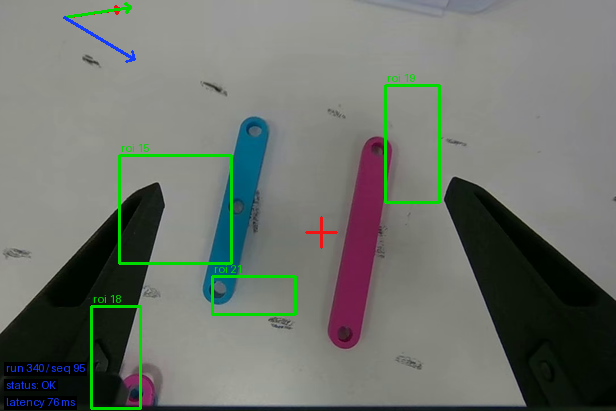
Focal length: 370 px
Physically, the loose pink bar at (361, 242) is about 128 millimetres in length.
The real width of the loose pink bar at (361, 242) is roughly 20 millimetres.
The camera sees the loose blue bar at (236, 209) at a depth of 230 millimetres.
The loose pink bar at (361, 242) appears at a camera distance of 220 millimetres.
